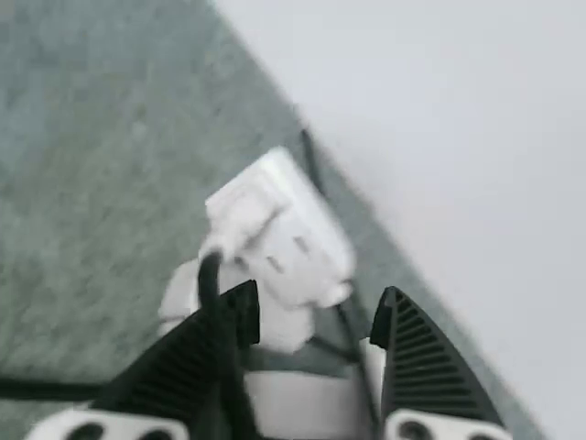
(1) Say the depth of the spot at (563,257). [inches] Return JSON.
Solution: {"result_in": 9.7}
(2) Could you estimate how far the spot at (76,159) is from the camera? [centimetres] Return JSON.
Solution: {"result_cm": 15.8}
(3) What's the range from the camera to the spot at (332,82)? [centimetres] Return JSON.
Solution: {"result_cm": 24.2}
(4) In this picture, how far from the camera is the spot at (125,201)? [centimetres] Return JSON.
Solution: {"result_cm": 16.6}
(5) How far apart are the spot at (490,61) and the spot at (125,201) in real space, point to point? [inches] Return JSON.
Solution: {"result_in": 7.2}
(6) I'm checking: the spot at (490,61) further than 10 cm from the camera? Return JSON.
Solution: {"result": true}
